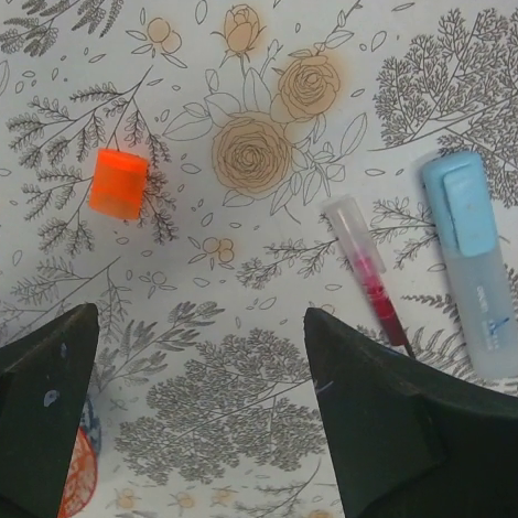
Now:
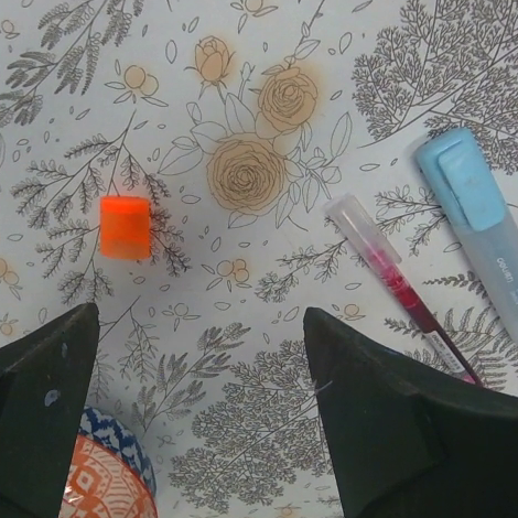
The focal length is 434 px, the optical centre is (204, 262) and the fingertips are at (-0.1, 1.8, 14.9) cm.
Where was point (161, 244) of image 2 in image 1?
[152, 208]
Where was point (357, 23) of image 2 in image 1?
[394, 23]
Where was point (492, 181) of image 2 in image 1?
[489, 210]
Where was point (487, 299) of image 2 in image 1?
[459, 324]
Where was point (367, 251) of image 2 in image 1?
[355, 256]
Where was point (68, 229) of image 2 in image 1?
[60, 175]
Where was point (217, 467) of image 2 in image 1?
[164, 440]
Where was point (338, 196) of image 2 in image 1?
[338, 195]
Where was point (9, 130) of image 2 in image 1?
[16, 58]
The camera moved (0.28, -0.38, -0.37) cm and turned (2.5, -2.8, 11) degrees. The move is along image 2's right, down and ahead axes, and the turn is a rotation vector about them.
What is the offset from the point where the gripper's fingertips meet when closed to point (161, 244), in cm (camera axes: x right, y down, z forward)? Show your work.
Same point in image 1: (152, 208)
Lens distortion: small
Corrected for the turn = (152, 208) rotated by (-2.5, 2.8, -11) degrees = (166, 236)
Parallax in y = 236 - 244 = -8 px, too small to triangulate
Depth by eye ≈ 23.7 cm
Right of the camera = (x - centre x) × depth / focal length = (161 - 204) × 23.7 / 434 = -2.3 cm
Down from the camera = (y - centre y) × depth / focal length = (244 - 262) × 23.7 / 434 = -1.0 cm
Offset = (right, down, depth) - fingertips = (-2.3, -1.0, 23.7) - (-0.1, 1.8, 14.9) = (-2.2, -2.8, 8.8) cm
Between the fingers? no
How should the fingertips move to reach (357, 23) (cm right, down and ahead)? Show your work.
Same point in image 1: (394, 23)
Lens distortion: small
Corrected for the turn = (394, 23) rotated by (-2.5, 2.8, -11) degrees = (367, 9)
Parallax in y = 9 - 23 = -14 px
Pixels from centre = 9 - 262 = -253 px
Depth = (focal length × move down - pixels from centre × move ahead) / parallax = (434 × (-0.38) - (-253) × (-0.37)) / (-14) = (-164.92 - 93.61) / (-14) = -258.53 / (-14) = 18.5 cm
Right of the camera = (x - centre x) × depth / focal length = (357 - 204) × 18.5 / 434 = 6.5 cm
Down from the camera = (y - centre y) × depth / focal length = (23 - 262) × 18.5 / 434 = -10.2 cm
Offset = (right, down, depth) - fingertips = (6.5, -10.2, 18.5) - (-0.1, 1.8, 14.9) = (6.6, -12.0, 3.6) cm
Between the fingers? no
